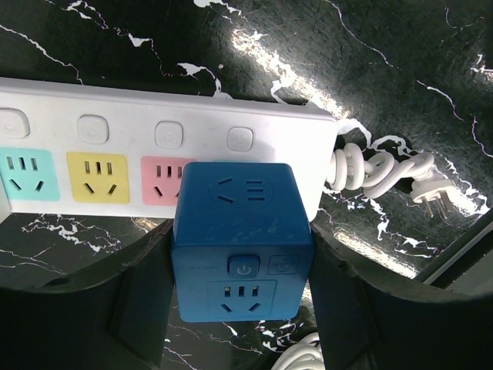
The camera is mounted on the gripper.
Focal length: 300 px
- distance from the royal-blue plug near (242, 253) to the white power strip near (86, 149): 0.115 m
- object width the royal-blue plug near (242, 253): 0.055 m
